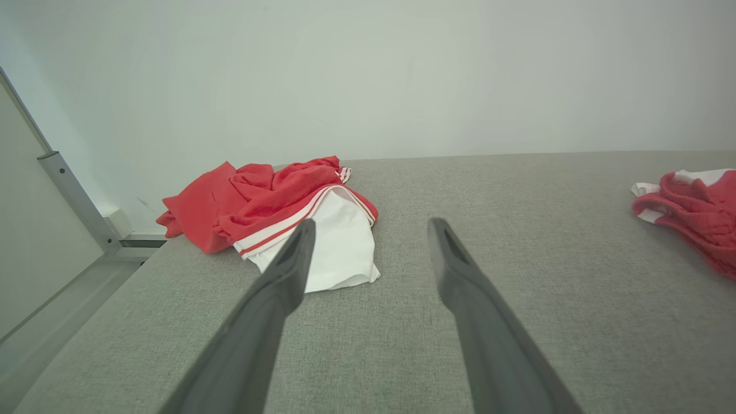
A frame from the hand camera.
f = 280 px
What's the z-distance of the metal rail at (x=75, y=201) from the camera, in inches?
Somewhere near 27.9 inches.
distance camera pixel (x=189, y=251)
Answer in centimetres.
That's 32.7 centimetres.
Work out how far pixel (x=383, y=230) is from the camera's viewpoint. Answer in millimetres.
About 305 millimetres from the camera.
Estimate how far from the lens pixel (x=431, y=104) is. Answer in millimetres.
Pixel (x=431, y=104) sits about 603 millimetres away.
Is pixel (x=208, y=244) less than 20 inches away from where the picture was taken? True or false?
true
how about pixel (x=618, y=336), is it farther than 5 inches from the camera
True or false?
true
